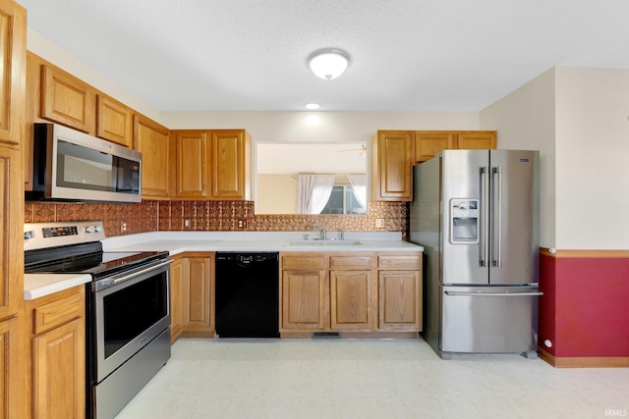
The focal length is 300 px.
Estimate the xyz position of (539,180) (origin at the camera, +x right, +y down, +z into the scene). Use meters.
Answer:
(1.92, -0.25, 2.53)

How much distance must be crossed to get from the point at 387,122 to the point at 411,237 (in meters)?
1.39

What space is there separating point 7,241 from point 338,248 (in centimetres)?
223

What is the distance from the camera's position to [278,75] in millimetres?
2562

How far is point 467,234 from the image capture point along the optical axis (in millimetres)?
2527

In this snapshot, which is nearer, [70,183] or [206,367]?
[70,183]

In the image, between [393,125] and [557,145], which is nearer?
[557,145]

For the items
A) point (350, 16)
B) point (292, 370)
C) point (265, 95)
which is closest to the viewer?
point (350, 16)

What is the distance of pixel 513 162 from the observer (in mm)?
2492

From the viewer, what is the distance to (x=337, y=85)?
2.77 metres

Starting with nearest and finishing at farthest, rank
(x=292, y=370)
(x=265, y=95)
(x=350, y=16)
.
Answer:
(x=350, y=16) < (x=292, y=370) < (x=265, y=95)

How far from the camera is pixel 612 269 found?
237 centimetres

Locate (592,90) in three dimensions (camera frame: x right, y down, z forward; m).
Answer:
(2.28, -0.98, 2.43)

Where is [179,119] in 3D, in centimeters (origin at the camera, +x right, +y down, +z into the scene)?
(-161, -108, 352)

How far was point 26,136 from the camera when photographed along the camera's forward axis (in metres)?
1.65

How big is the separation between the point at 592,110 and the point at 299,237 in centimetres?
291

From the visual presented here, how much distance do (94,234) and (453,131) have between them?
357cm

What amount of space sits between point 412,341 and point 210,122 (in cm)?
325

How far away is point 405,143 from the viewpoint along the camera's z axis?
10.5 ft

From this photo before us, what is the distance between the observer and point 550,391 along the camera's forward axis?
207cm

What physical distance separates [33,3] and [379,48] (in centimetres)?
214

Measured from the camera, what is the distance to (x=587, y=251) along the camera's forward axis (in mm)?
2365

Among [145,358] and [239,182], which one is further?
[239,182]
